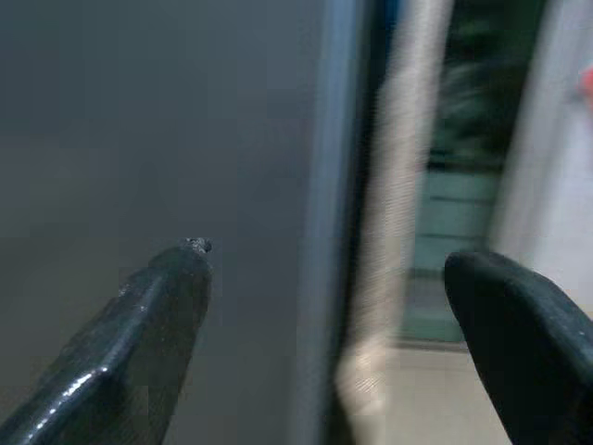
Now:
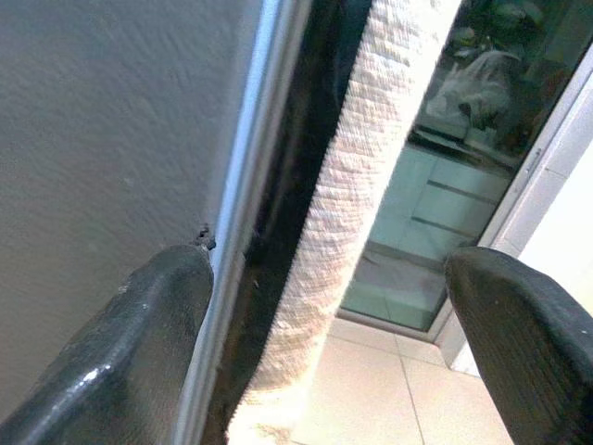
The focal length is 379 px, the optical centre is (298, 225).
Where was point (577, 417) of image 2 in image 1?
on the gripper
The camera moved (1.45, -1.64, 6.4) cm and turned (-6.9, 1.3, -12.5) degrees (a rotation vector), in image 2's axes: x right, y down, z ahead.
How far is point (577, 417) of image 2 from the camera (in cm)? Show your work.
In image 1: it moves with the camera, so can't triangulate
Depth by eye ≈ 5.8 cm
